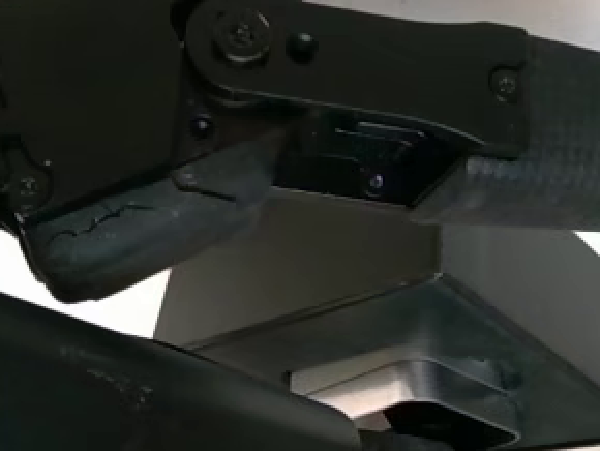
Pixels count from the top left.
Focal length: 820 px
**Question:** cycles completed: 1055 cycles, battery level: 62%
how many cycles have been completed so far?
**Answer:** 1055 cycles have been completed so far.

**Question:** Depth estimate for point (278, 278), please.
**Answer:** About 0.175 meters from the camera.

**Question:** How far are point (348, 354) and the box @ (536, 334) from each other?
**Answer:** My estimate is 0.040 meters.

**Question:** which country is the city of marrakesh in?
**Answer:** marrakesh is in morocco.

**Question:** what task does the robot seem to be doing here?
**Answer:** hard to tell from this view

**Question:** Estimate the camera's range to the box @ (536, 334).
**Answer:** Around 0.160 meters.

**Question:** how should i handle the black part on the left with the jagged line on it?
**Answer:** gently, it may be cracked

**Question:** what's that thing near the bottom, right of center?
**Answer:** a shiny metal piece with rounded corners

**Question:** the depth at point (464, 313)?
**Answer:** Its depth is about 0.151 meters.

